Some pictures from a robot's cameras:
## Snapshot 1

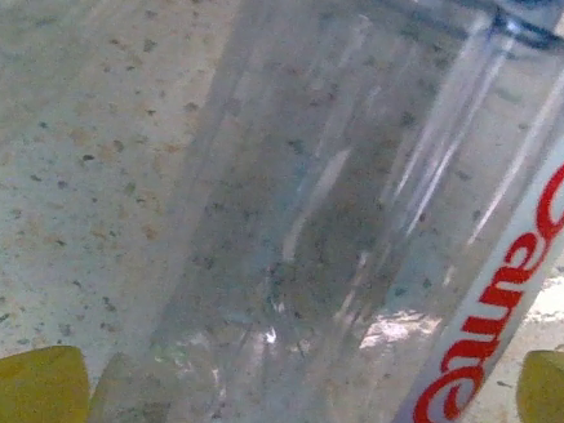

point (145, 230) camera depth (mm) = 113
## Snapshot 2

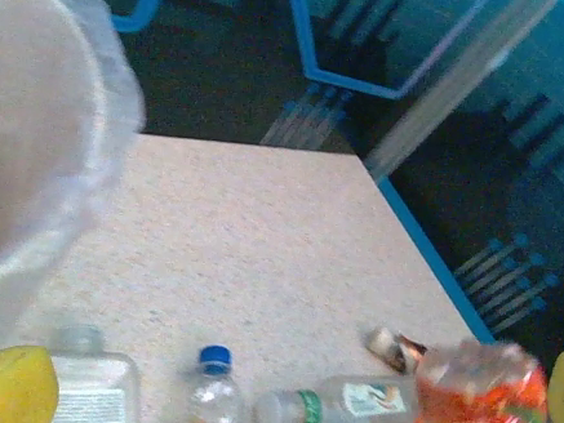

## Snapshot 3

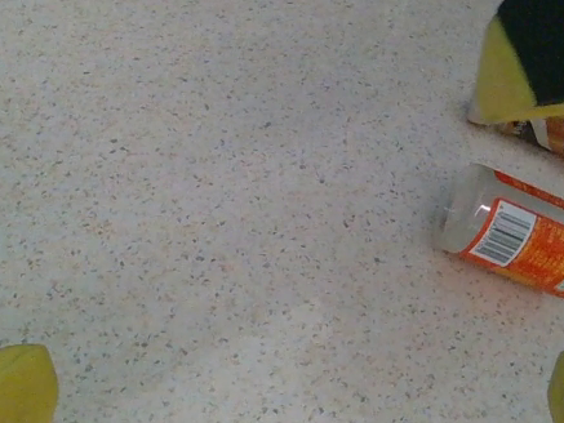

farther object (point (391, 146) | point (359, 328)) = point (391, 146)
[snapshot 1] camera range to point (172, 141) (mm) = 106
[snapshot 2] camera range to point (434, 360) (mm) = 290
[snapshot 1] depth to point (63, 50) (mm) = 102
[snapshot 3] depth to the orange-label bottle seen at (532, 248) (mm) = 288
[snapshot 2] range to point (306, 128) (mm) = 808
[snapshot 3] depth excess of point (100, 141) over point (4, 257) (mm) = 53
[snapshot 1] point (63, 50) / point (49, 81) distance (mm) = 7
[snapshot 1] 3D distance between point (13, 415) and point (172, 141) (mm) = 57
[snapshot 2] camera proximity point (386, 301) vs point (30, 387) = point (30, 387)
